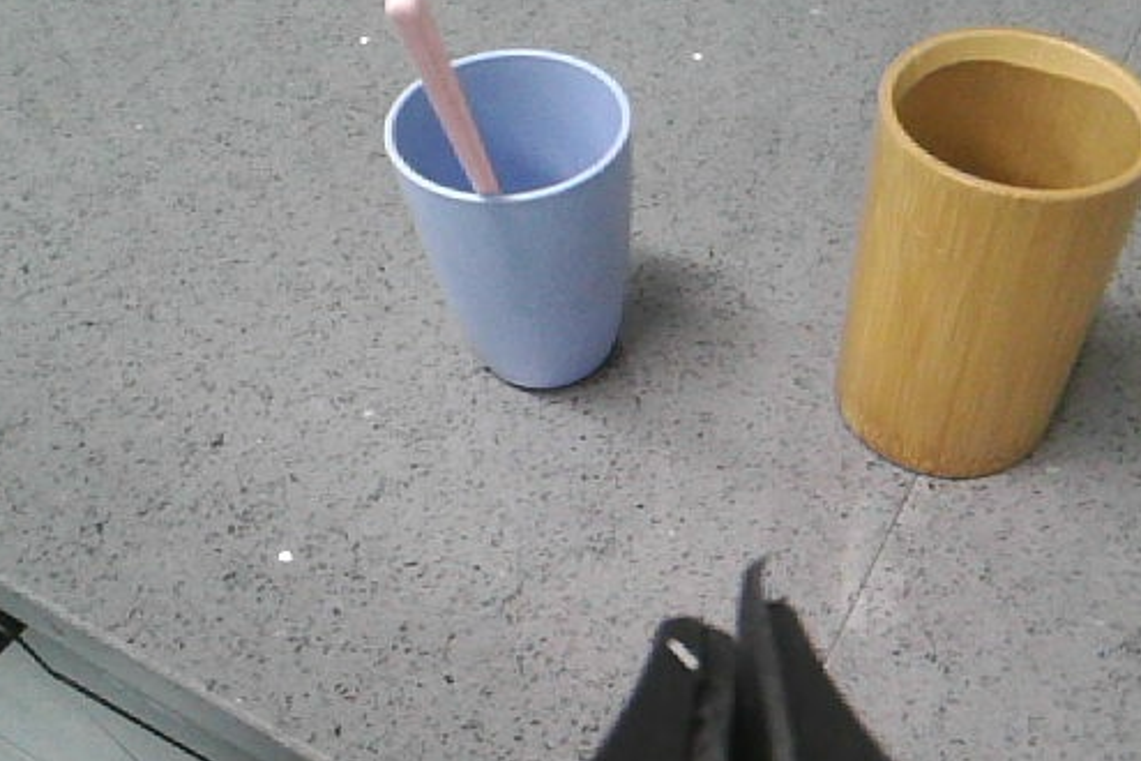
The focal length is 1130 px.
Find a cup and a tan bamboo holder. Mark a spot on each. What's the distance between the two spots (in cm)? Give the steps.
Cup: at (529, 264), depth ≈ 36.2 cm
Tan bamboo holder: at (1022, 144), depth ≈ 37.7 cm
Difference in the image plane ≈ 16.6 cm
Depth difference = 37.7 − 36.2 = 1.5 cm
Total distance = √(difference in the image plane² + depth difference²) = √(16.6² + 1.5²) = 16.7 cm
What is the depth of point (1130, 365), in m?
0.440
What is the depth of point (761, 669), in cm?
9.8
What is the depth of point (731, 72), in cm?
56.4
